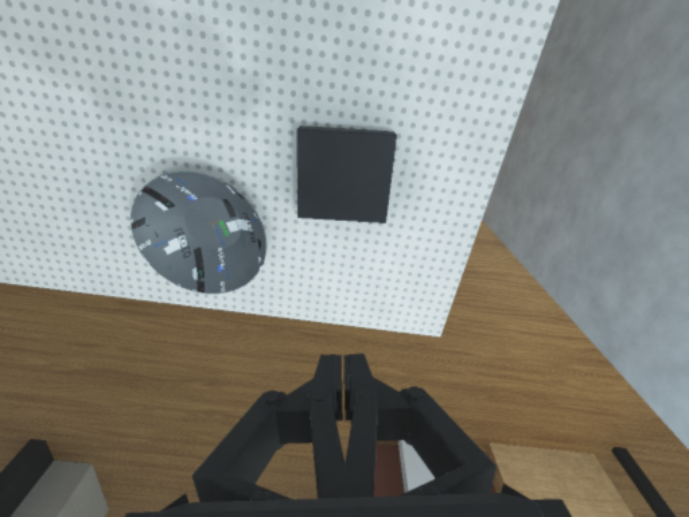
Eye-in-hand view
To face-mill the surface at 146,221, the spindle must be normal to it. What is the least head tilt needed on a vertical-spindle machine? 49 degrees.
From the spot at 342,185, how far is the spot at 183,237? 24.5 cm.
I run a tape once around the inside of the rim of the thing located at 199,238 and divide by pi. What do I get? 17.2 cm.
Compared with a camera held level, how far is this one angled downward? 62 degrees.
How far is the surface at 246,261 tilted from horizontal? 46 degrees.
